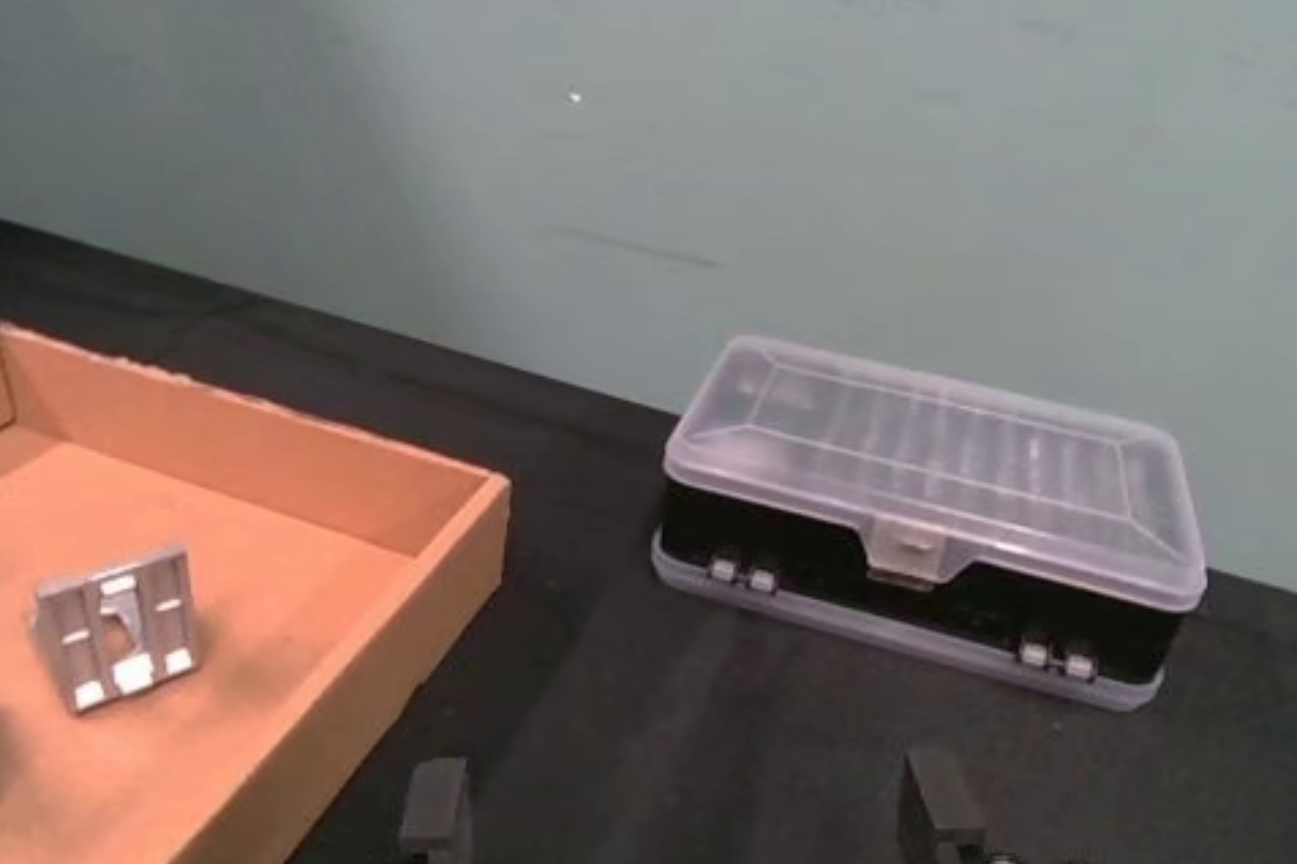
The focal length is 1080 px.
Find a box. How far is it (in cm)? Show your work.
Location: (993, 532)
Opposite edges: (669, 451), (1203, 585)
Span in the image = √((1203 - 669)² + (585 - 451)²) = 551 px
True span ≈ 15.2 cm
Distance from the camera = focal length · true span / span in the image = 1080 · 15.2 / 551 = 29.8 cm
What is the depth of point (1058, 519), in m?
0.31
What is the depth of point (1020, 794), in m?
0.28
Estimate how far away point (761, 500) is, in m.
0.32
